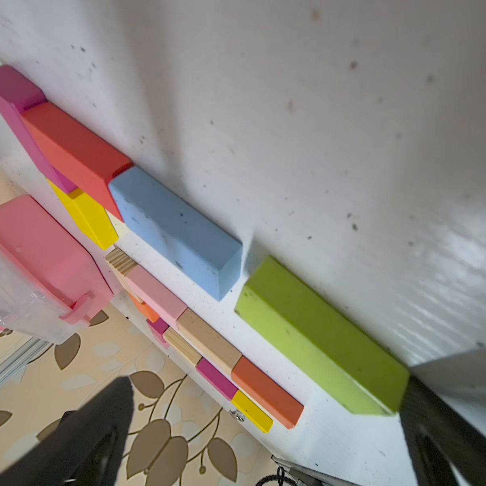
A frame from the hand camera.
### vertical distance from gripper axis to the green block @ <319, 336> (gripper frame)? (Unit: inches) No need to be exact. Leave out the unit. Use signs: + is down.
-1

